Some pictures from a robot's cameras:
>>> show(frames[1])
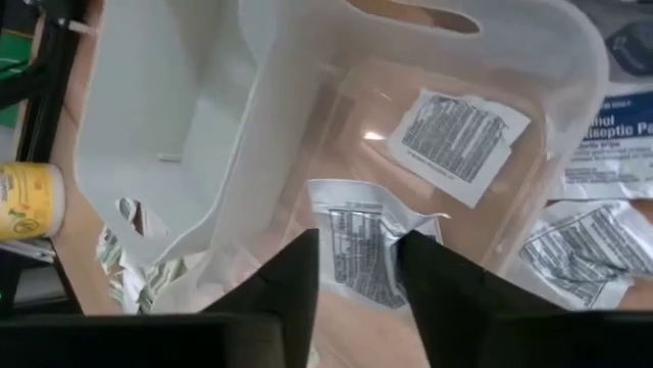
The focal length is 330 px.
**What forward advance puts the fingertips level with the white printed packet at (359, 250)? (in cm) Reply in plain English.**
About 0.8 centimeters along the axis.

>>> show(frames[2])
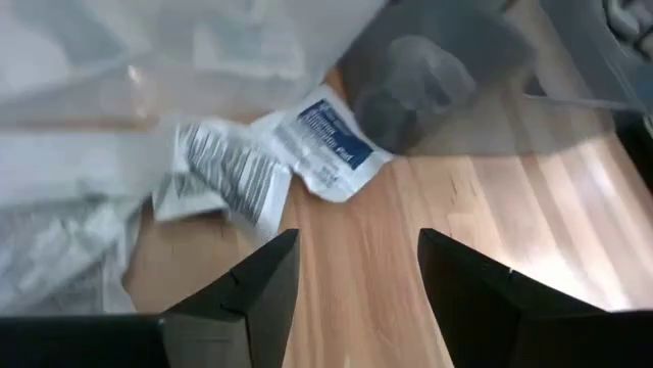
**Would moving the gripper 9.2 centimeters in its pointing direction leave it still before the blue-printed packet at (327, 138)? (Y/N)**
N.

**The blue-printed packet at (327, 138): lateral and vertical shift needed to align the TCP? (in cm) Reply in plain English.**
Move the gripper 1.4 centimeters left and 2.2 centimeters up.

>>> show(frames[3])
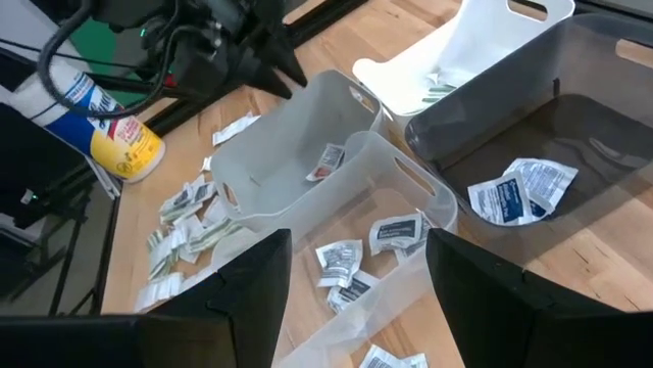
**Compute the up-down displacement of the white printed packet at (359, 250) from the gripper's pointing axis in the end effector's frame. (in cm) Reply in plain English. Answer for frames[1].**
Around 0.9 centimeters down, I think.

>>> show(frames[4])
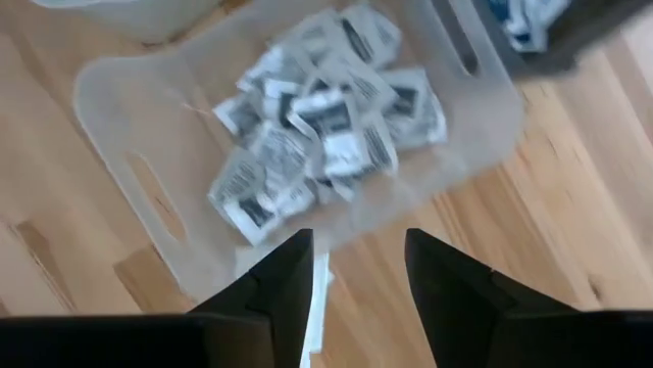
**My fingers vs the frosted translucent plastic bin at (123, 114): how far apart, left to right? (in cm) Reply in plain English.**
16.1 centimeters left.

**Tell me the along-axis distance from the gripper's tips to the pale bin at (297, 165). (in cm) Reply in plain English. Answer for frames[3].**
About 33.9 centimeters.

